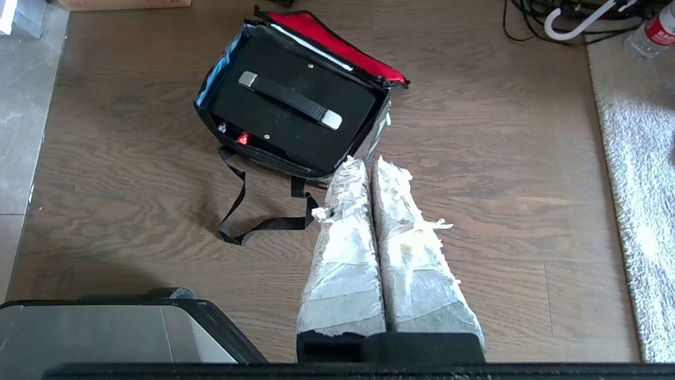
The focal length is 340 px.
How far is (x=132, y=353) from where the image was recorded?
0.405 m

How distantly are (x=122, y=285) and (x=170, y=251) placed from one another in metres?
0.115

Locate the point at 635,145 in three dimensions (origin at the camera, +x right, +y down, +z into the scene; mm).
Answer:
(592, -95, 674)

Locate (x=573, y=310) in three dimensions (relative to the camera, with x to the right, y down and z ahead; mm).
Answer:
(431, 214, 620)

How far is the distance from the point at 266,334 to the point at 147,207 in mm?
362

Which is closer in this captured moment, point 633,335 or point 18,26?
point 633,335

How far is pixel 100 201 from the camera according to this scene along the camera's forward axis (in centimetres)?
71.9

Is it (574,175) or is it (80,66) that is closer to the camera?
(574,175)

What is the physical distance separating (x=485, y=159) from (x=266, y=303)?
0.520 metres

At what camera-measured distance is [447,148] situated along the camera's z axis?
0.697 metres

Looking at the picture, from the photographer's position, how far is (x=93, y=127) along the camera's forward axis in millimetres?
757

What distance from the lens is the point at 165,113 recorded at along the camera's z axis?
75.4 cm

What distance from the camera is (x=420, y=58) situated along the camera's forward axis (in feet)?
2.443

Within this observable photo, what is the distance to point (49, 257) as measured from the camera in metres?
0.700

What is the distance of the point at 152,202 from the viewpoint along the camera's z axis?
71.2 centimetres

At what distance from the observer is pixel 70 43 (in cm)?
80.6

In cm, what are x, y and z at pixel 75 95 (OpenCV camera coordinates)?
(-60.7, -22.5, 77.7)

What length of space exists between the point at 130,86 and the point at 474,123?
0.768 metres

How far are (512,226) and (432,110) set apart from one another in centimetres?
28.3

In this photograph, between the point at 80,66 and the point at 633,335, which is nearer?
the point at 633,335

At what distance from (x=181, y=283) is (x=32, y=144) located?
0.481 meters
